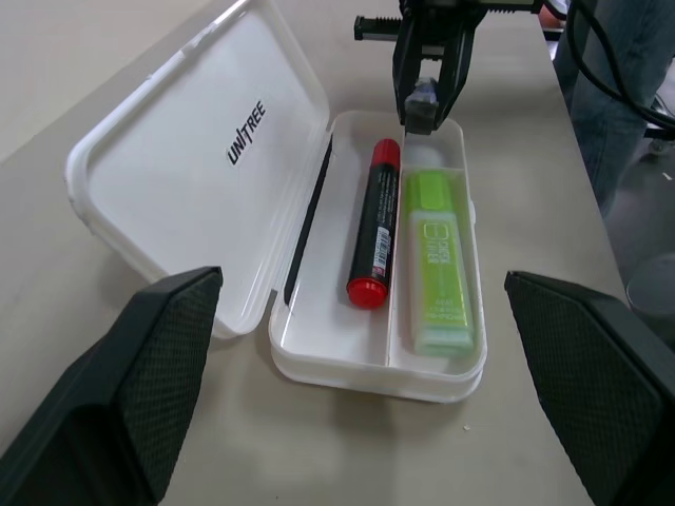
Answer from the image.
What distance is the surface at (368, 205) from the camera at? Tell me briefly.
Somewhere near 218mm.
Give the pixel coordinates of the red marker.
(373, 224)
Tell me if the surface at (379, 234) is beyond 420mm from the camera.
No
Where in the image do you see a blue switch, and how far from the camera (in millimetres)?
I don't see the blue switch anywhere in the frame.
